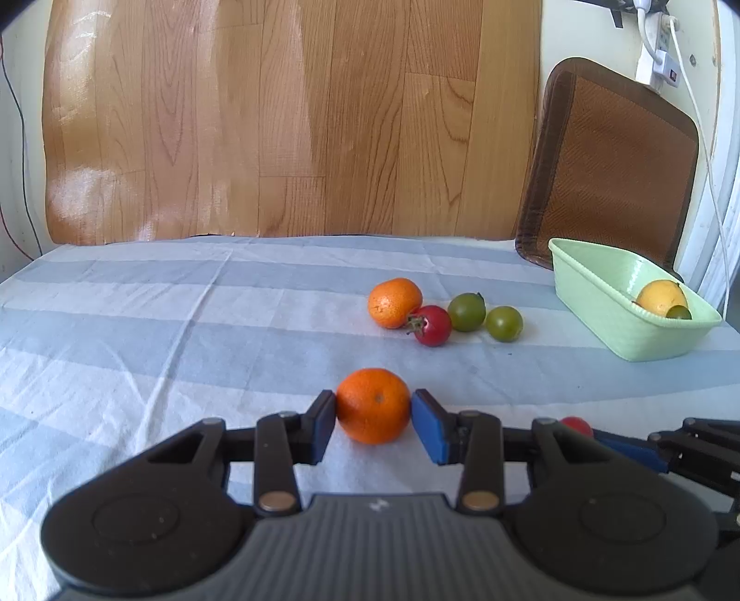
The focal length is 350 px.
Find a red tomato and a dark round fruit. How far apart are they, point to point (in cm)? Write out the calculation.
Red tomato: pixel (430, 322), depth ≈ 22.7 cm
Dark round fruit: pixel (466, 309), depth ≈ 24.9 cm
Difference across the image ≈ 3.2 cm
Depth difference = 24.9 − 22.7 = 2.2 cm
Total distance = √(difference across the image² + depth difference²) = √(3.2² + 2.2²) = 3.9 cm
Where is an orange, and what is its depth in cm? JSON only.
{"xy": [373, 399], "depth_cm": 14.4}
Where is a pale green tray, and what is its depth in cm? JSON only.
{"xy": [600, 280], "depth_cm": 24.3}
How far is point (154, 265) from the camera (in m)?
0.323
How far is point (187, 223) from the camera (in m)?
0.408
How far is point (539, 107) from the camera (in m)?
0.361
